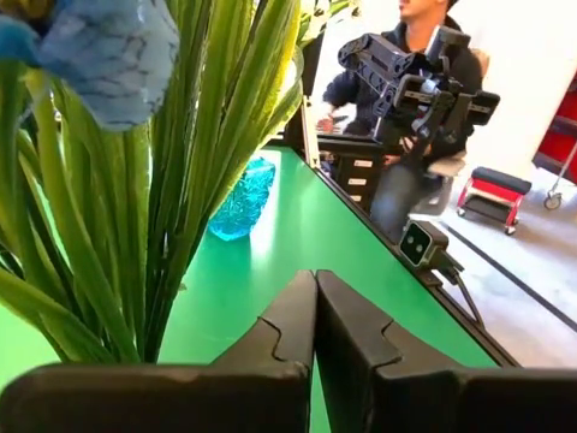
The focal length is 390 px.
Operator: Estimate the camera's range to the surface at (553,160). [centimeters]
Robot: 320 centimetres
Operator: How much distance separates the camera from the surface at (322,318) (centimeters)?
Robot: 9 centimetres
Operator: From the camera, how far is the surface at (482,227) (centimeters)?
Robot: 268 centimetres
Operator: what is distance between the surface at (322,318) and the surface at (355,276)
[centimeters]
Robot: 38 centimetres
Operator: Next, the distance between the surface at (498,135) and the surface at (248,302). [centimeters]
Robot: 312 centimetres
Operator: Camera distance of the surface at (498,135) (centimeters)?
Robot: 296 centimetres
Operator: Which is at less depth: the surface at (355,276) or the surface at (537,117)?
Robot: The surface at (355,276)
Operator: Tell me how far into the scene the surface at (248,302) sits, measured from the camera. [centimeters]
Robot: 38 centimetres
